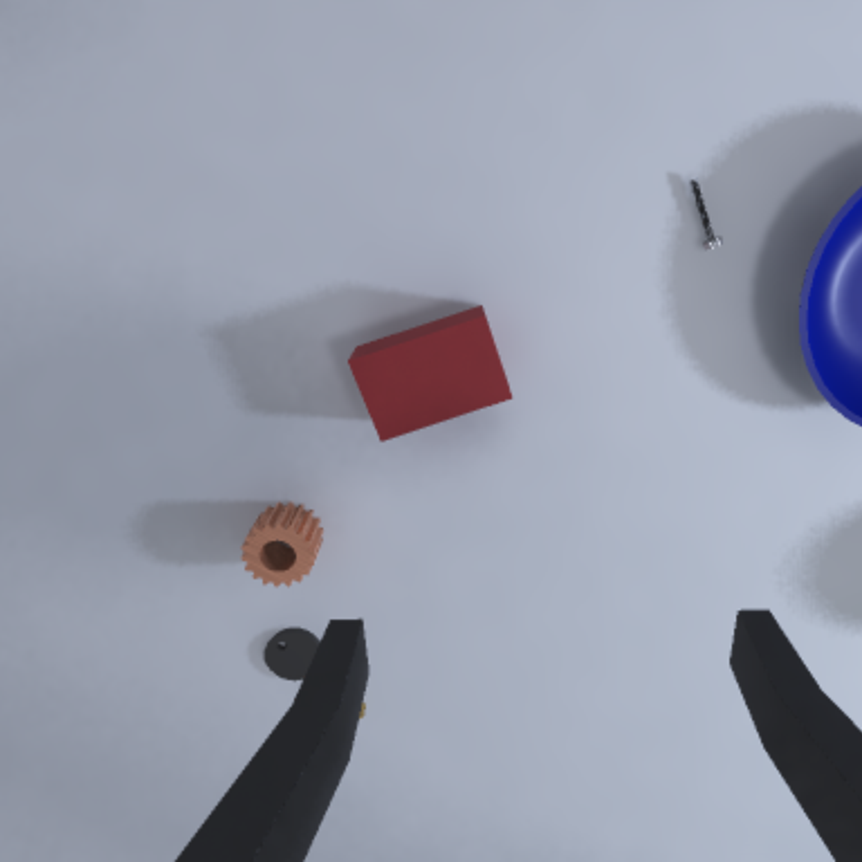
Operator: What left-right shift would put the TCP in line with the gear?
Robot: left: 10 centimetres
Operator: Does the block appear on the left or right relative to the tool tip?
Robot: left
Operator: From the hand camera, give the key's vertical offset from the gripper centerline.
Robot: down: 10 centimetres
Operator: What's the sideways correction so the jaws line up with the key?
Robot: left: 10 centimetres
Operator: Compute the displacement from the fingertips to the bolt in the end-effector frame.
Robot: right: 6 centimetres; up: 7 centimetres; forward: 14 centimetres
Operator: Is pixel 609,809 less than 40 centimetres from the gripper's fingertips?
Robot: yes
